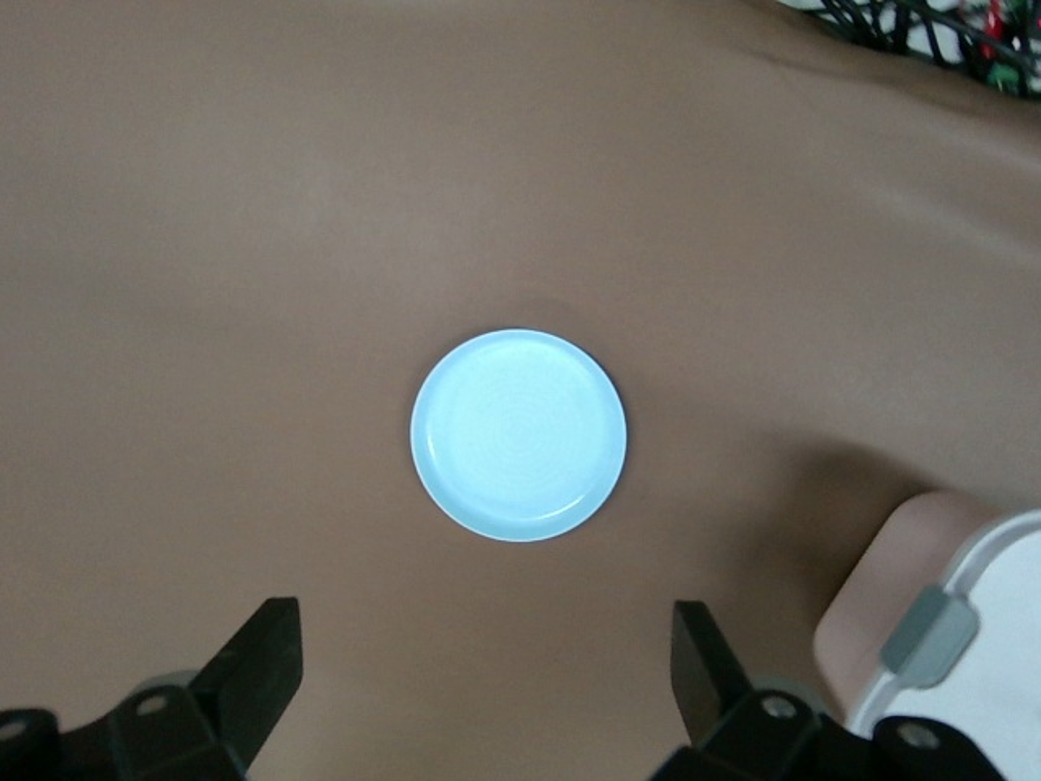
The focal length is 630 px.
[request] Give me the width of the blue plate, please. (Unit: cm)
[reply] 18.8 cm.
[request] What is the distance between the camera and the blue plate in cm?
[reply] 55.5 cm.
